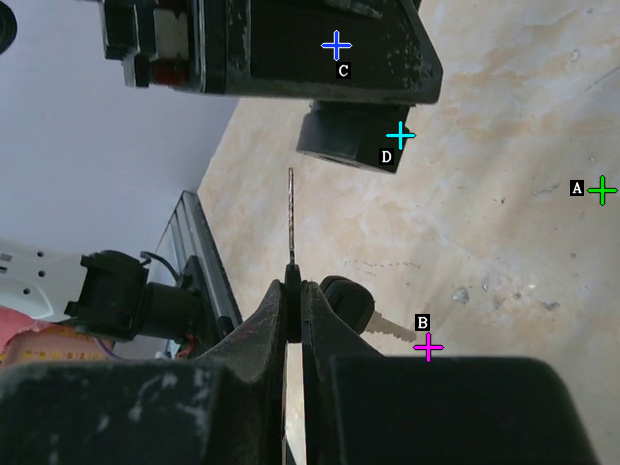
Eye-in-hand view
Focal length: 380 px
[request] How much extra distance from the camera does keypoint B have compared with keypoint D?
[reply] by 2.8 in
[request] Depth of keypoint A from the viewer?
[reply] That's 6.2 in.
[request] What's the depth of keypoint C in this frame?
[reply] 4.0 in or so.
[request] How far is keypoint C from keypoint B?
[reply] Roughly 6.3 in in a straight line.
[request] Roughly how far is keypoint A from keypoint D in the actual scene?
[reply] Approximately 3.8 in.
